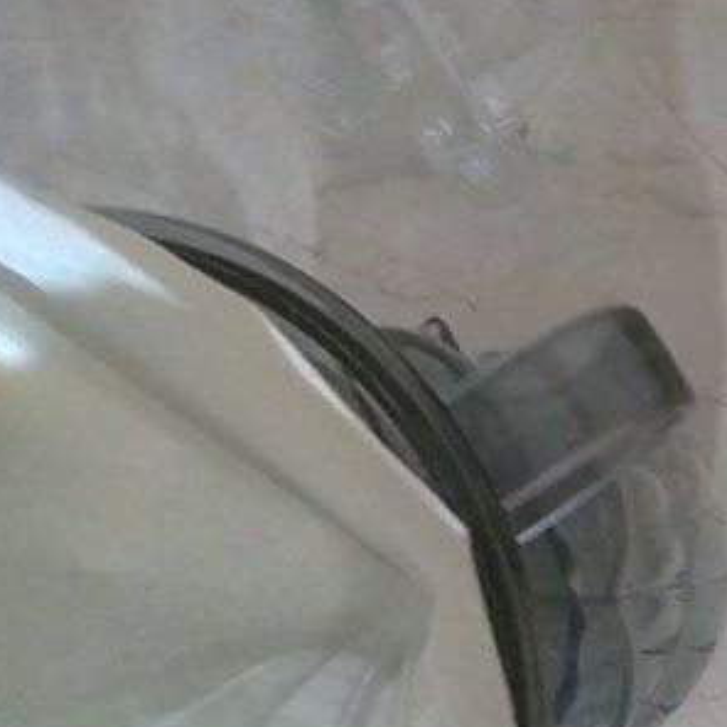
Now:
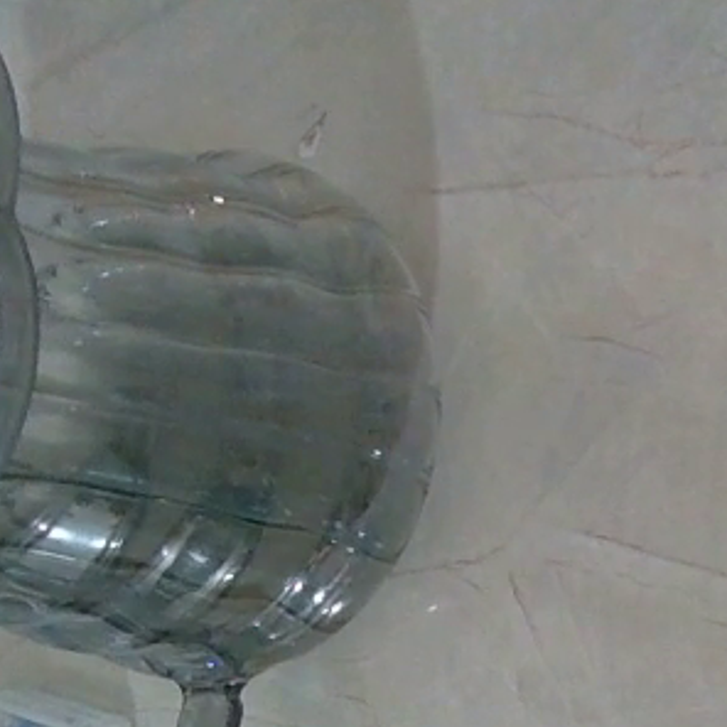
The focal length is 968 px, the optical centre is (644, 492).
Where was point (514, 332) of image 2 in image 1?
out of view
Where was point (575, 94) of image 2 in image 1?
out of view
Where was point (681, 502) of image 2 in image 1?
out of view
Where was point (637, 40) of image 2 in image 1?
out of view
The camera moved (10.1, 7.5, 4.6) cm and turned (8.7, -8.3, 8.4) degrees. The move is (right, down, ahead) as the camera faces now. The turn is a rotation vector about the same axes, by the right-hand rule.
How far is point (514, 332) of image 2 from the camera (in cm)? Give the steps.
Match in image 1: out of view, so can't triangulate
Estimated depth ≈ 19.9 cm
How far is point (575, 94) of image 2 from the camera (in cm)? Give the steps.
Match in image 1: out of view, so can't triangulate
Estimated depth ≈ 19.7 cm
